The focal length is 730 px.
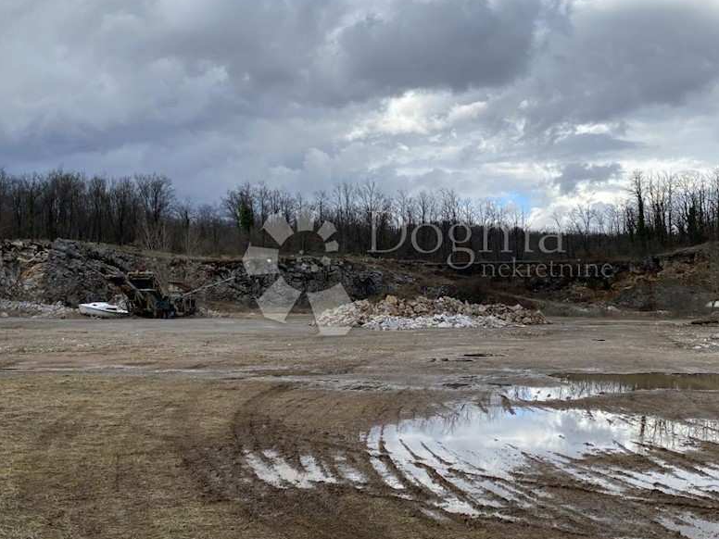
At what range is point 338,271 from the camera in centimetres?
5724

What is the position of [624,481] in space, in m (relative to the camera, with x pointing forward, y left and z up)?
(7.19, -2.70, -2.17)

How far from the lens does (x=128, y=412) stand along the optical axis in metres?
11.1

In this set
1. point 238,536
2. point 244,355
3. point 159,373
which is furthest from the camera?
point 244,355

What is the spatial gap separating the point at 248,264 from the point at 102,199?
30.9 m

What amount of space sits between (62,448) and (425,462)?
4101 millimetres

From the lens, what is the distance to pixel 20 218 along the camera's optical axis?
74.6m

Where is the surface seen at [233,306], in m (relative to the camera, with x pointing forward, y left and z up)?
(50.93, 8.52, -2.54)

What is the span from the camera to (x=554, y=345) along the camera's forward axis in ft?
80.3

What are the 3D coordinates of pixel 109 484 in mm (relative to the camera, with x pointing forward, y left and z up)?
(7053, 2322, -2024)

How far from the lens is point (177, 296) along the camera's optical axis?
41.7 meters

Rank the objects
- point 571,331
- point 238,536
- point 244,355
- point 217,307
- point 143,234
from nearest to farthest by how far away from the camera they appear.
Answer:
point 238,536 < point 244,355 < point 571,331 < point 217,307 < point 143,234

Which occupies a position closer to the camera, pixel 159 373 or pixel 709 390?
pixel 709 390

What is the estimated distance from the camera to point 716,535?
5498 mm

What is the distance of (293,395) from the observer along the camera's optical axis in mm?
13280

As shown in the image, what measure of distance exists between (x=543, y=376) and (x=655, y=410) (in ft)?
16.0

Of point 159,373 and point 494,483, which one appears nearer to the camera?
point 494,483

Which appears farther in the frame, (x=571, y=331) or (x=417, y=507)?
(x=571, y=331)

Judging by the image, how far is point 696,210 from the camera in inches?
2771

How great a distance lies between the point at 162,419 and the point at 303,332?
21405mm

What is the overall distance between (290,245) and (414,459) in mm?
63059

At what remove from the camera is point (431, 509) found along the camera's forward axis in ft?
20.7

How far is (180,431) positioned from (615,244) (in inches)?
2759
